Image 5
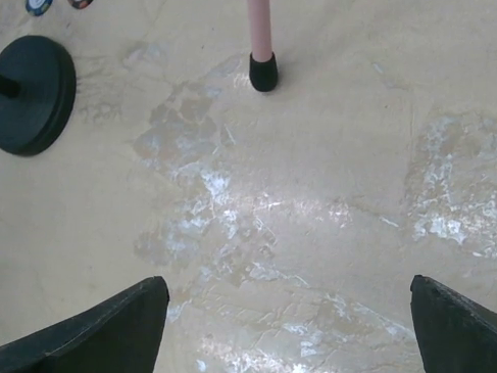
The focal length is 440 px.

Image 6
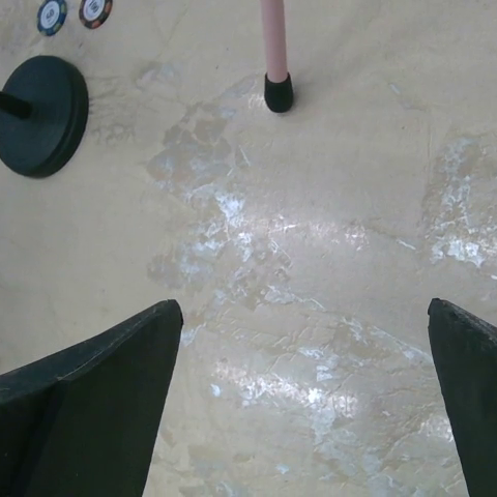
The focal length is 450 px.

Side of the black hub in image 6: left.
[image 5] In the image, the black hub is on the left.
